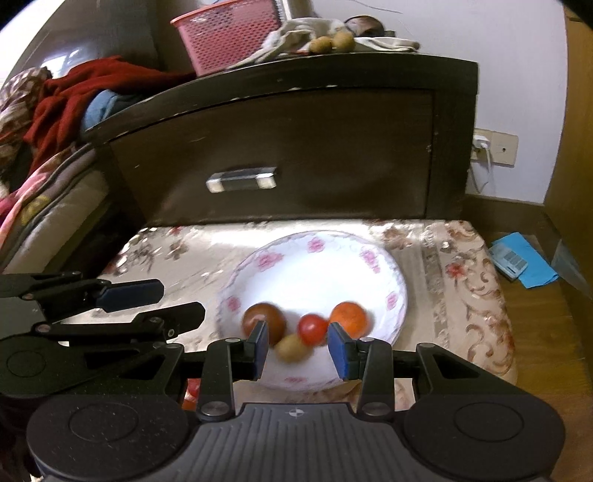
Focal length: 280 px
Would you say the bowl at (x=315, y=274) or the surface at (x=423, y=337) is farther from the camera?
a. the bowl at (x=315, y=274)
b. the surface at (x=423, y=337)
a
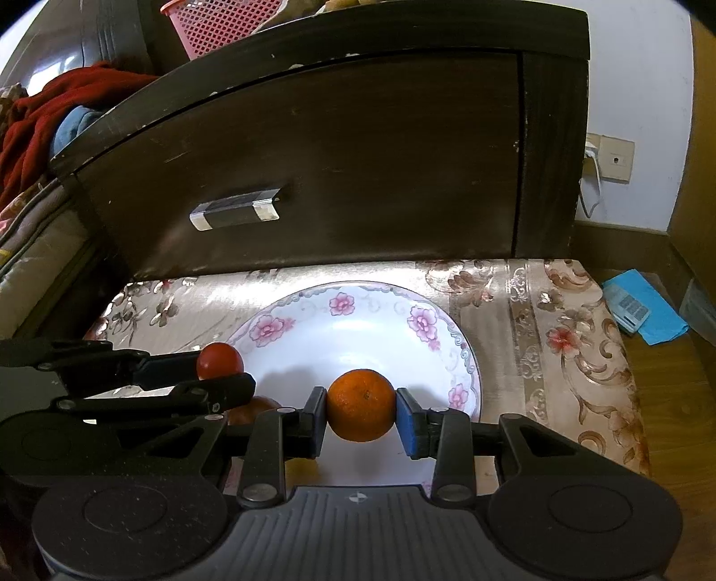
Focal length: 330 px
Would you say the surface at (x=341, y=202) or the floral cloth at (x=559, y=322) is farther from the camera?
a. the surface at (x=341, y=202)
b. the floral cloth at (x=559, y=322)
a
